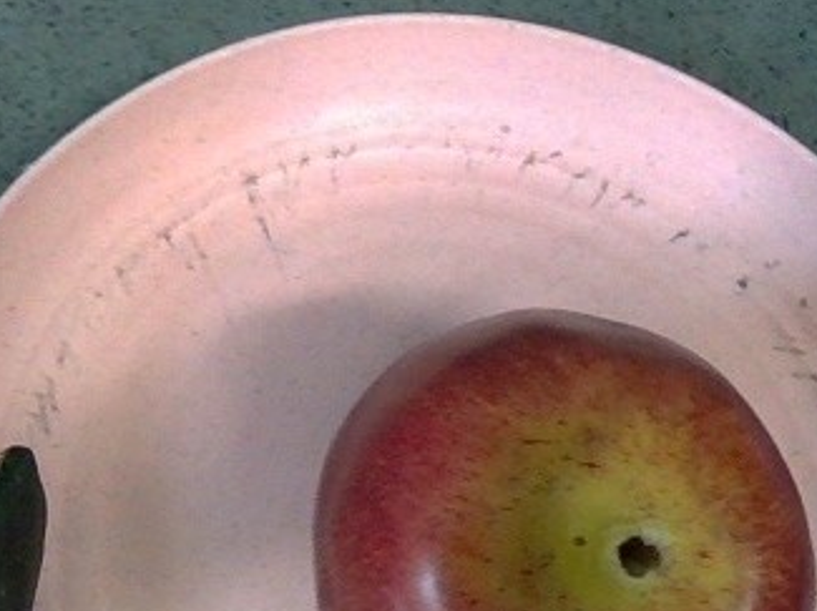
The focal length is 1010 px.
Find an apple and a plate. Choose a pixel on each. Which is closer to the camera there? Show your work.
Apple: pixel (559, 561), depth: about 13.3 cm
Plate: pixel (199, 292), depth: about 22.3 cm
Compare the depths: 13.3 < 22.3
Closer to the camera: apple
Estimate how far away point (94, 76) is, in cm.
25.5
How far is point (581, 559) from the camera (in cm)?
13.3
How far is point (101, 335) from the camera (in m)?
0.214
